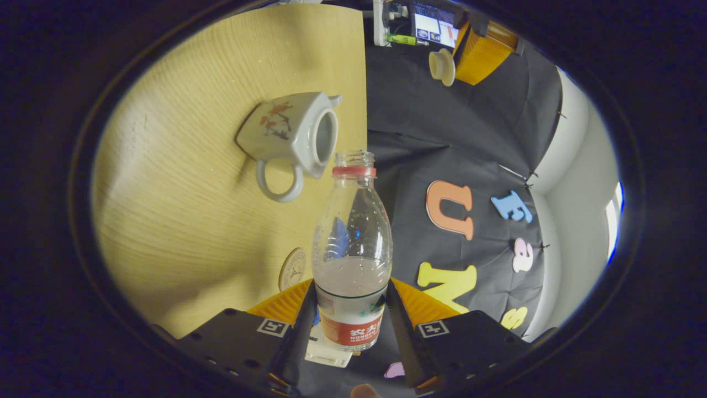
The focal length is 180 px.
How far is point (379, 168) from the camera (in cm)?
83.1
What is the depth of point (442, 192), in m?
0.782
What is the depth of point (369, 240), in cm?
10.9
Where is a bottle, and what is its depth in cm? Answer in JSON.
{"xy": [352, 250], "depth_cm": 10.7}
